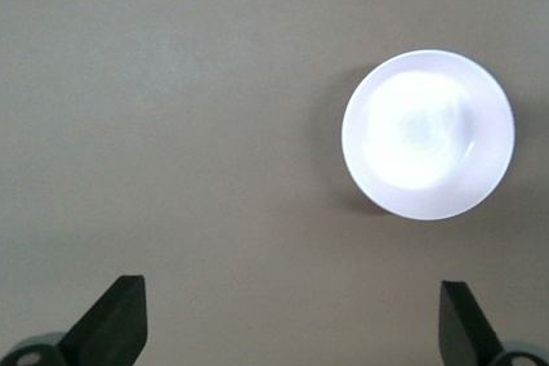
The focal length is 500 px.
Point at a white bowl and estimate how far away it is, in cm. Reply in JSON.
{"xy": [428, 130], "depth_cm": 38.9}
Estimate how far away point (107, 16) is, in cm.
39.4
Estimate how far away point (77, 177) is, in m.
0.404
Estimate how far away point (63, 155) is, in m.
0.403
